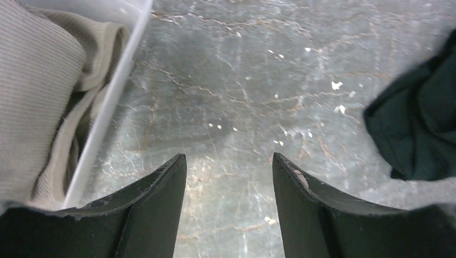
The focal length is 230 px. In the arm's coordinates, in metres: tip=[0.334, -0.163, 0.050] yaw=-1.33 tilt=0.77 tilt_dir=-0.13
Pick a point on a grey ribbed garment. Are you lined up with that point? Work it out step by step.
Grey ribbed garment: at (61, 48)
Where the gripper would land if it went straight down: (211, 144)
Error right in the picture ≈ -0.083 m
Error up in the picture ≈ 0.064 m
Picture right, in the arm's axes = (cos(yaw), sin(yaw)) = (cos(-1.33), sin(-1.33)) = (0.238, -0.971)
Picture up, in the arm's axes = (-sin(yaw), cos(yaw)) = (0.971, 0.238)
Move = error right · picture right + error up · picture up = -0.083 · (0.238, -0.971) + 0.064 · (0.971, 0.238) = (0.042, 0.096) m
Target = tip + move = (0.334, -0.163) + (0.042, 0.096) = (0.376, -0.067) m
Length of the move = √(0.042² + 0.096²) = 0.105 m
Lined up (within 0.02 m)? 0.105 ≥ 0.02, so no
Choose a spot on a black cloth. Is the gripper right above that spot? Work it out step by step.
Black cloth: at (411, 114)
Where the gripper would land if it went straight down: (211, 144)
Error right in the picture ≈ 0.213 m
Error up in the picture ≈ 0.018 m
Picture right, in the arm's axes = (cos(yaw), sin(yaw)) = (cos(-1.33), sin(-1.33)) = (0.238, -0.971)
Picture up, in the arm's axes = (-sin(yaw), cos(yaw)) = (0.971, 0.238)
Move = error right · picture right + error up · picture up = 0.213 · (0.238, -0.971) + 0.018 · (0.971, 0.238) = (0.068, -0.203) m
Target = tip + move = (0.334, -0.163) + (0.068, -0.203) = (0.402, -0.366) m
Length of the move = √(0.068² + (-0.203)²) = 0.214 m
Lined up (within 0.02 m)? 0.214 ≥ 0.02, so no
